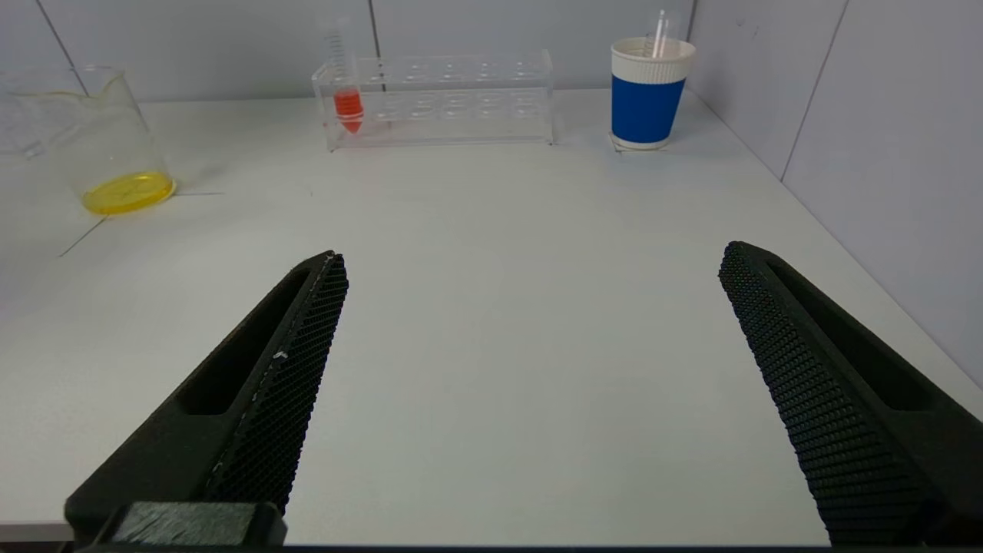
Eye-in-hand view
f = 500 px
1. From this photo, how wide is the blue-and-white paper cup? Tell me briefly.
About 6.3 cm.
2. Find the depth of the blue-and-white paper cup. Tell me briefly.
I'd estimate 45.0 cm.
